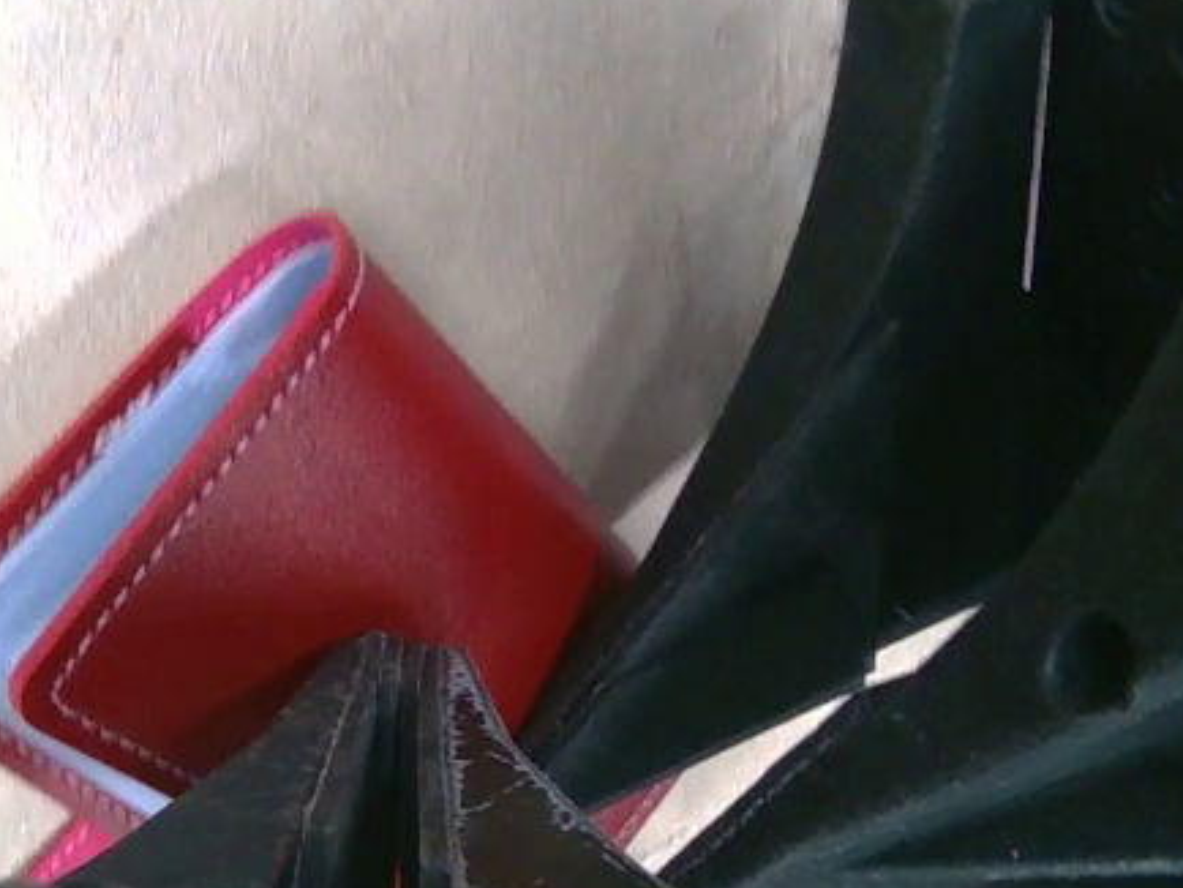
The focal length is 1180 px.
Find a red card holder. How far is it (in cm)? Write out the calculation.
Position in the image: (363, 505)
Edge pixels: (69, 804), (480, 384)
Size in pixels = sqrt((480 - 69)^2 + (804 - 384)^2) = 588 px
Real size: about 8.0 cm
Depth = focal length * real size / size in pixels = 1180 * 8.0 / 588 = 16.1 cm
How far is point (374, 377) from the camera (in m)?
0.147
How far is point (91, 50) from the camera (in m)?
0.137
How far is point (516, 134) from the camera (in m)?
0.170
